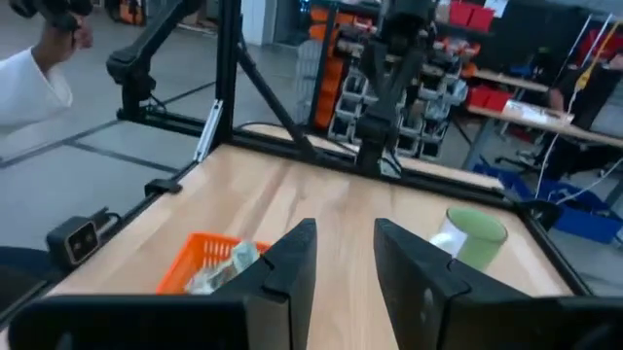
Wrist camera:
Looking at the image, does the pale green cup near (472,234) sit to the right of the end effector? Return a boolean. true
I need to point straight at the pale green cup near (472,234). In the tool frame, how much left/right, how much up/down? Move 20.8 cm right and 16.8 cm down.
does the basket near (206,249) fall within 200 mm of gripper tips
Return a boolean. false
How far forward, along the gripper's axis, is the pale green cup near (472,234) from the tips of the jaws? 28.0 cm ahead.
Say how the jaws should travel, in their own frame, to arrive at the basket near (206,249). Move the gripper 15.0 cm left, 17.5 cm down and 25.5 cm forward.
